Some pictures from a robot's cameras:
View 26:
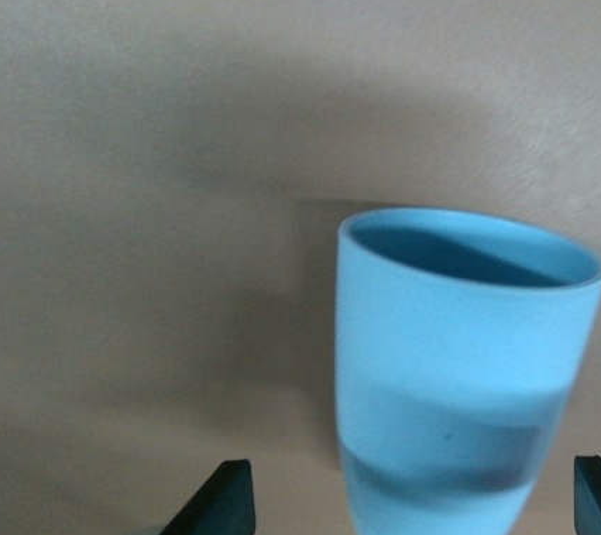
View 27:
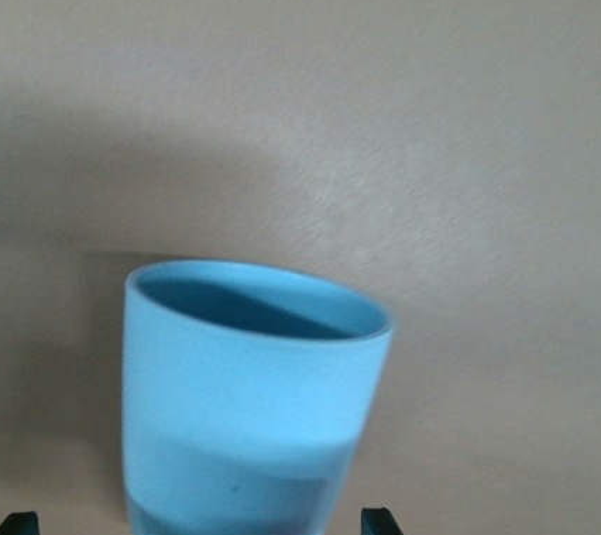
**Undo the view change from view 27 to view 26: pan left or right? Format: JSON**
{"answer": "right"}

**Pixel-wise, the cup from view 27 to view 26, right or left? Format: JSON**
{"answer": "right"}

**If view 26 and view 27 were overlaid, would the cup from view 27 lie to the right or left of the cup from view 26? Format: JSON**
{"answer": "left"}

